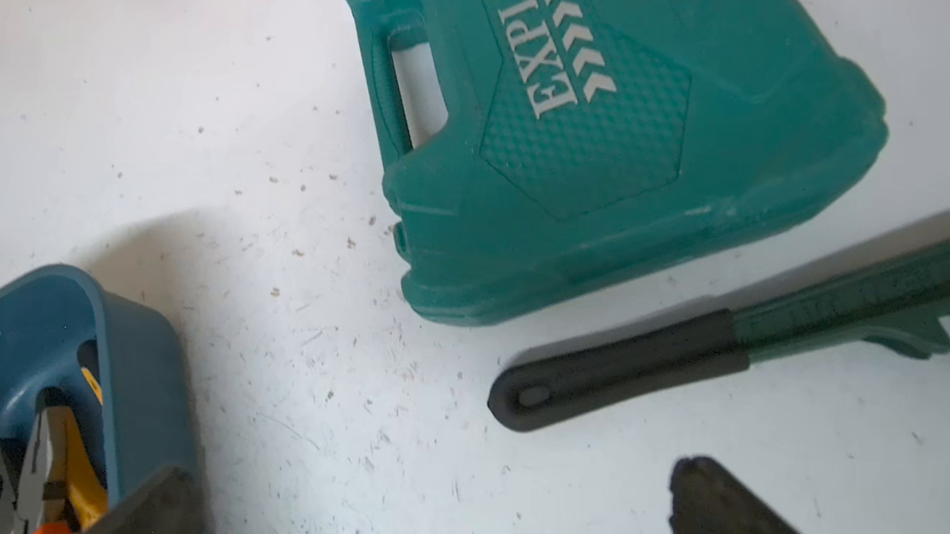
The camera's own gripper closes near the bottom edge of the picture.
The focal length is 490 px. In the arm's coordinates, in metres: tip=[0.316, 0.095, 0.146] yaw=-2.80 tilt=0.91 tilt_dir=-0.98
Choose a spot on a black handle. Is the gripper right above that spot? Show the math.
Black handle: at (549, 391)
Going straight down, the gripper lands at: (531, 472)
Gap right in the image ~ 0.011 m
Gap up in the image ~ 0.031 m
Image right, in the arm's axes = (cos(yaw), sin(yaw)) = (cos(-2.80), sin(-2.80)) = (-0.942, -0.335)
Image up, in the arm's axes = (-sin(yaw), cos(yaw)) = (0.335, -0.942)
Move = gap right * image right + gap up * image up = 0.011 * (-0.942, -0.335) + 0.031 * (0.335, -0.942) = (0.000, -0.033) m
Goal = tip + move = (0.316, 0.095) + (0.000, -0.033) = (0.316, 0.062) m
Distance to move = sqrt(0.000**2 + (-0.033)**2) = 0.033 m
Lined up (within 0.02 m)? 0.033 >= 0.02, so no
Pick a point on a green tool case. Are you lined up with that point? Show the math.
Green tool case: at (665, 121)
Going straight down, the gripper lands at: (531, 472)
Gap right in the image ~ 0.069 m
Gap up in the image ~ 0.122 m
Image right, in the arm's axes = (cos(yaw), sin(yaw)) = (cos(-2.80), sin(-2.80)) = (-0.942, -0.335)
Image up, in the arm's axes = (-sin(yaw), cos(yaw)) = (0.335, -0.942)
Move = gap right * image right + gap up * image up = 0.069 * (-0.942, -0.335) + 0.122 * (0.335, -0.942) = (-0.024, -0.138) m
Goal = tip + move = (0.316, 0.095) + (-0.024, -0.138) = (0.292, -0.043) m
Distance to move = sqrt((-0.024)**2 + (-0.138)**2) = 0.140 m
Lined up (within 0.02 m)? 0.140 >= 0.02, so no
